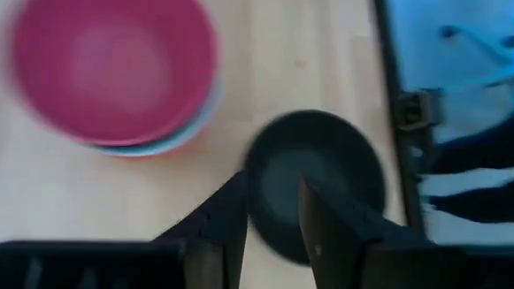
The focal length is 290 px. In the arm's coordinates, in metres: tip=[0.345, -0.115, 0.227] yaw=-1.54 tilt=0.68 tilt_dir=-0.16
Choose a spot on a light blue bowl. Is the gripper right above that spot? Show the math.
Light blue bowl: pixel (160, 147)
Going straight down, the gripper lands at: (219, 213)
Gap right in the picture ≈ -0.061 m
Gap up in the picture ≈ 0.050 m
Picture right, in the arm's axes = (cos(yaw), sin(yaw)) = (cos(-1.54), sin(-1.54)) = (0.031, -1.000)
Picture up, in the arm's axes = (-sin(yaw), cos(yaw)) = (1.000, 0.031)
Move = gap right × picture right + gap up × picture up = -0.061 × (0.031, -1.000) + 0.050 × (1.000, 0.031) = (0.048, 0.063) m
Target = tip + move = (0.345, -0.115) + (0.048, 0.063) = (0.393, -0.052) m
Length of the move = √(0.048² + 0.063²) = 0.079 m
Lined up (within 0.02 m)? 0.079 ≥ 0.02, so no
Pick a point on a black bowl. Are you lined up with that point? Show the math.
Black bowl: pixel (309, 143)
Going straight down, the gripper lands at: (219, 213)
Gap right in the picture ≈ 0.105 m
Gap up in the picture ≈ 0.082 m
Picture right, in the arm's axes = (cos(yaw), sin(yaw)) = (cos(-1.54), sin(-1.54)) = (0.031, -1.000)
Picture up, in the arm's axes = (-sin(yaw), cos(yaw)) = (1.000, 0.031)
Move = gap right × picture right + gap up × picture up = 0.105 × (0.031, -1.000) + 0.082 × (1.000, 0.031) = (0.085, -0.102) m
Target = tip + move = (0.345, -0.115) + (0.085, -0.102) = (0.430, -0.217) m
Length of the move = √(0.085² + (-0.102)²) = 0.133 m
Lined up (within 0.02 m)? 0.133 ≥ 0.02, so no
